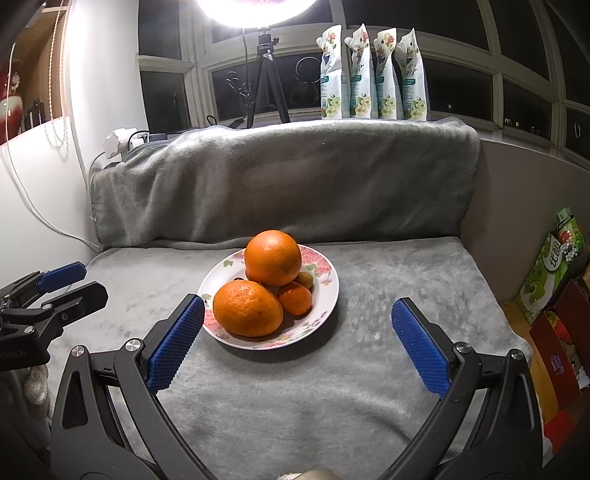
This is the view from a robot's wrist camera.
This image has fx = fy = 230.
- What's the range from the camera to the point at <431, 316>?
- 22.2 centimetres
- Tell me the distance between the camera and the point at <180, 405>.
- 15.8 centimetres
- For this image, determine the depth of the point at <380, 366>.
- 18.6 centimetres
- So how far away from us is the point at <351, 307> in this picture?
- 26.0 centimetres
- For this image, is the point at <303, 222> less than 20 centimetres away from the camera? True or false?
- False
- Which is further into the scene, the point at <236, 223> or the point at <195, 103>?
- The point at <195, 103>
- What's the 3D distance the point at <303, 222> to the point at <380, 366>?
- 25.5 centimetres
